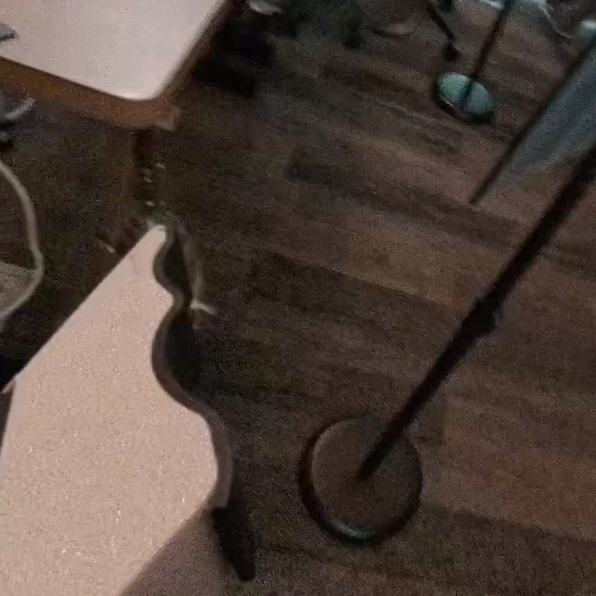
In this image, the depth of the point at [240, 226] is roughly 5.0ft.
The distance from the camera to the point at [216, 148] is 5.5ft.
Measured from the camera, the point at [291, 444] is 4.1ft away.
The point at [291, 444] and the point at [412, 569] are 1.1ft apart.
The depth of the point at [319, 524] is 3.8ft.
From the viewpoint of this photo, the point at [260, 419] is 4.1ft away.
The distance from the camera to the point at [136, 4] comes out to 2.0ft.
